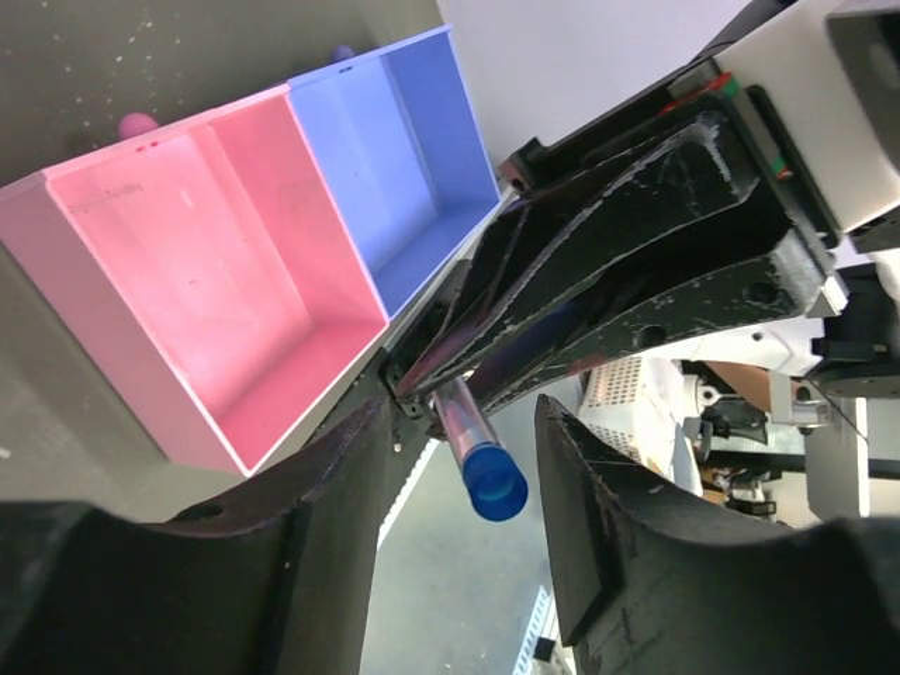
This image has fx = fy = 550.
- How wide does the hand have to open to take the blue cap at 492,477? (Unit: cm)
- 1.2 centimeters
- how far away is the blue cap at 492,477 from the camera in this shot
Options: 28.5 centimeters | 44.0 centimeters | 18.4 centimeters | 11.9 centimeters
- 11.9 centimeters
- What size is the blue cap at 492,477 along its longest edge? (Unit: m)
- 0.017 meters
